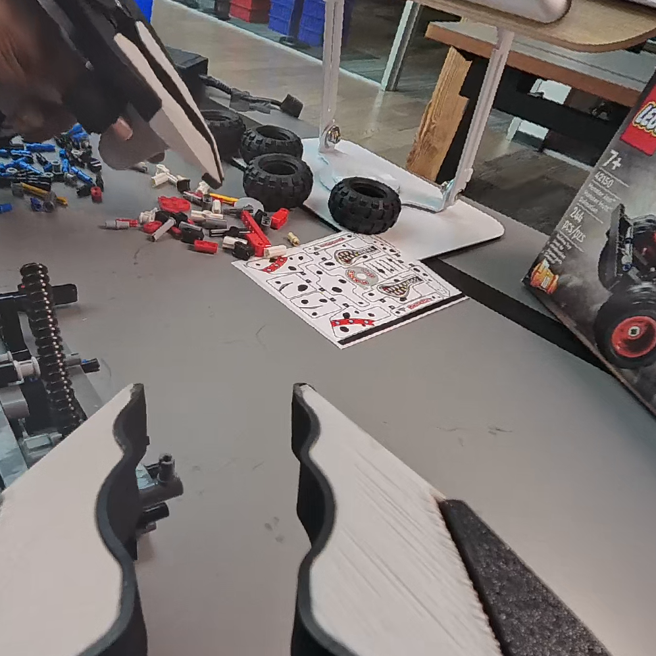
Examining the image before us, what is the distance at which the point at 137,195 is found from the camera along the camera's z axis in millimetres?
422

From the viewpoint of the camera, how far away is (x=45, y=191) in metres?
0.379

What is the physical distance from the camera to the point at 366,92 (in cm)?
412.1

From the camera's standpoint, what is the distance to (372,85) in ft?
14.156

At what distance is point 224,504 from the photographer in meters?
0.208

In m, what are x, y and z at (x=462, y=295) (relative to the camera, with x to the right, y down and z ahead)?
(0.088, -0.017, 0.420)

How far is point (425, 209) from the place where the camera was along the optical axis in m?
0.529

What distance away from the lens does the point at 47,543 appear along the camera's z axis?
7.2 centimetres

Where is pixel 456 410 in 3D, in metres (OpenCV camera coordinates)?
(0.066, 0.049, 0.308)

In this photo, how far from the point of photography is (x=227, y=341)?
301 mm

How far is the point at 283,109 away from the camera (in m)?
0.685
